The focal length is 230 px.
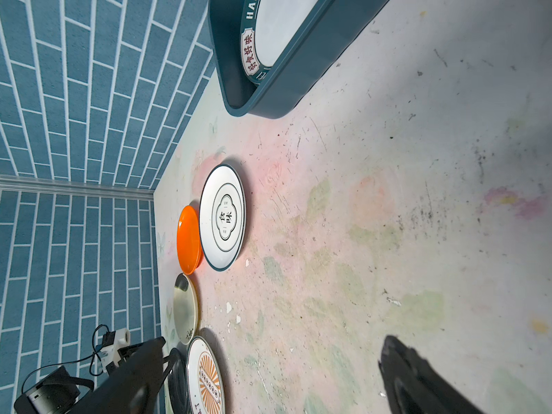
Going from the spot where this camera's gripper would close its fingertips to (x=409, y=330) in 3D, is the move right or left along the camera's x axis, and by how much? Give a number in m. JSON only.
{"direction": "right", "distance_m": 0.114}

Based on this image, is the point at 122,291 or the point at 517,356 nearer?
the point at 517,356

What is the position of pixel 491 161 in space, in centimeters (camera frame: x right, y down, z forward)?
(14.4, -2.8, 16.3)

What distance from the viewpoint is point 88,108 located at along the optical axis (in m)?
0.55

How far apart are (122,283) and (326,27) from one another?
2.905 ft

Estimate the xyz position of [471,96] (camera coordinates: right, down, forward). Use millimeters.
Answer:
(138, -73, 174)

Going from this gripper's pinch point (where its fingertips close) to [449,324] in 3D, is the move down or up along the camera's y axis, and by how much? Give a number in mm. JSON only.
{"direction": "down", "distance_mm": 27}

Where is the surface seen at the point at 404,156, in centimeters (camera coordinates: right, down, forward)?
(10.9, -4.0, 20.5)

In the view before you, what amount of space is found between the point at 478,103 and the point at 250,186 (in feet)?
0.92

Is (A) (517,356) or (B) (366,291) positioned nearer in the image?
(A) (517,356)

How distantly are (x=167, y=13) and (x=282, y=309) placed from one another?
51.5 cm

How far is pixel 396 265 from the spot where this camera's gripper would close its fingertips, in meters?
0.15

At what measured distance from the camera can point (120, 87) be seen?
1.720 ft

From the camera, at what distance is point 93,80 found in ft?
1.62

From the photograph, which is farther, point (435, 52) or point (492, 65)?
point (435, 52)

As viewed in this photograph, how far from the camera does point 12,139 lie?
1.865ft

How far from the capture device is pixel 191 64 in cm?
52.1

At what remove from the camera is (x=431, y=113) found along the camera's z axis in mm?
192

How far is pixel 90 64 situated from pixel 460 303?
0.68m

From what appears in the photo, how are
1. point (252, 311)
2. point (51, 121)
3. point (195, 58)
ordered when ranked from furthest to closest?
point (51, 121) → point (195, 58) → point (252, 311)

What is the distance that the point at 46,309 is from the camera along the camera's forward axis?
628mm

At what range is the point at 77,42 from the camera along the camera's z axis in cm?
42.9

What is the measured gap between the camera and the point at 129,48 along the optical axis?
1.514 feet

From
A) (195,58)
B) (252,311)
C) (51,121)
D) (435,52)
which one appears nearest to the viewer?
(435,52)

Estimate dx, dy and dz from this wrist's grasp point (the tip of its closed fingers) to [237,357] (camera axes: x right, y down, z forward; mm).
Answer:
(-62, 185, 291)

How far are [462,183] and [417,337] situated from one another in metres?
0.12

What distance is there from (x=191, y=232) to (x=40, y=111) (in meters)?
0.43
